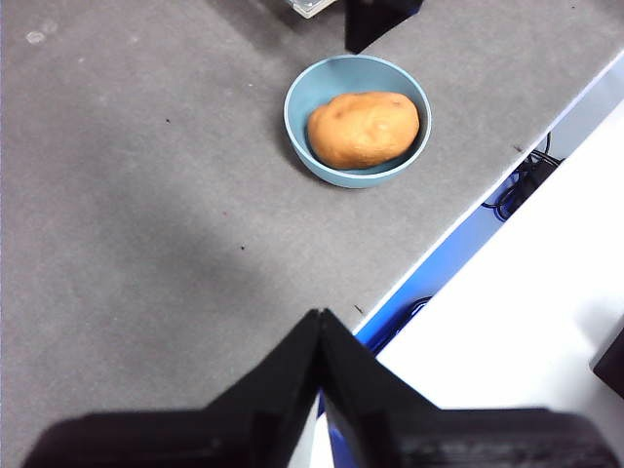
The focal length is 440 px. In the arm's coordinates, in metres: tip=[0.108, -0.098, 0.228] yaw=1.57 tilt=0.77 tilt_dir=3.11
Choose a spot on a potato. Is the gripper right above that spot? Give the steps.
Potato: at (363, 129)
Where the gripper would land: (314, 394)
Offset right in the image ≈ 0.039 m
Offset up in the image ≈ 0.194 m
Image right, in the arm's axes = (cos(yaw), sin(yaw)) = (cos(1.57), sin(1.57)) = (0.001, 1.000)
Image up, in the arm's axes = (-sin(yaw), cos(yaw)) = (-1.000, 0.001)
Move = offset right * image right + offset up * image up = 0.039 * (0.001, 1.000) + 0.194 * (-1.000, 0.001) = (-0.194, 0.039) m
Goal = tip + move = (0.108, -0.098) + (-0.194, 0.039) = (-0.086, -0.059) m
Length of the move = sqrt((-0.194)^2 + 0.039^2) = 0.198 m
Lined up (within 0.02 m)? 0.198 >= 0.02, so no
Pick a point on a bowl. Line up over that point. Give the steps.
Bowl: at (301, 146)
Where the gripper would land: (314, 394)
Offset right in the image ≈ -0.011 m
Offset up in the image ≈ 0.201 m
Image right, in the arm's axes = (cos(yaw), sin(yaw)) = (cos(1.57), sin(1.57)) = (0.001, 1.000)
Image up, in the arm's axes = (-sin(yaw), cos(yaw)) = (-1.000, 0.001)
Move = offset right * image right + offset up * image up = -0.011 * (0.001, 1.000) + 0.201 * (-1.000, 0.001) = (-0.201, -0.011) m
Goal = tip + move = (0.108, -0.098) + (-0.201, -0.011) = (-0.093, -0.109) m
Length of the move = sqrt((-0.201)^2 + (-0.011)^2) = 0.201 m
Already lined up (within 0.02 m)? 0.201 >= 0.02, so no
